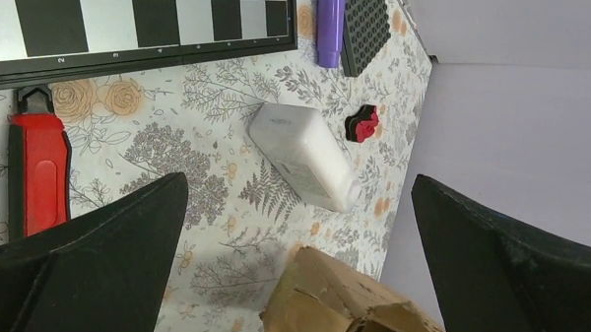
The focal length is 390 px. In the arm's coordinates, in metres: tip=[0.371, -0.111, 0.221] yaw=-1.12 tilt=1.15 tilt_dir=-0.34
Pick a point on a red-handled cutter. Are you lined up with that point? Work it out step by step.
Red-handled cutter: at (38, 168)
Going straight down, the gripper lands at: (60, 137)
Offset right in the image: about -0.015 m
Offset up in the image: about -0.017 m
Image right, in the arm's axes = (cos(yaw), sin(yaw)) = (cos(-1.12), sin(-1.12)) = (0.436, -0.900)
Image up, in the arm's axes = (-sin(yaw), cos(yaw)) = (0.900, 0.436)
Move = offset right * image right + offset up * image up = -0.015 * (0.436, -0.900) + (-0.017) * (0.900, 0.436) = (-0.022, 0.006) m
Target = tip + move = (0.371, -0.111) + (-0.022, 0.006) = (0.349, -0.105) m
Distance to move = sqrt((-0.022)^2 + 0.006^2) = 0.023 m
Lined up (within 0.02 m)? 0.023 >= 0.02, so no
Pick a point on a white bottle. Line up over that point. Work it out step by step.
White bottle: at (293, 134)
Going straight down, the gripper lands at: (60, 137)
Offset right in the image: about 0.189 m
Offset up in the image: about -0.020 m
Image right, in the arm's axes = (cos(yaw), sin(yaw)) = (cos(-1.12), sin(-1.12)) = (0.436, -0.900)
Image up, in the arm's axes = (-sin(yaw), cos(yaw)) = (0.900, 0.436)
Move = offset right * image right + offset up * image up = 0.189 * (0.436, -0.900) + (-0.020) * (0.900, 0.436) = (0.064, -0.179) m
Target = tip + move = (0.371, -0.111) + (0.064, -0.179) = (0.435, -0.290) m
Distance to move = sqrt(0.064^2 + (-0.179)^2) = 0.190 m
Already lined up (within 0.02 m)? 0.190 >= 0.02, so no
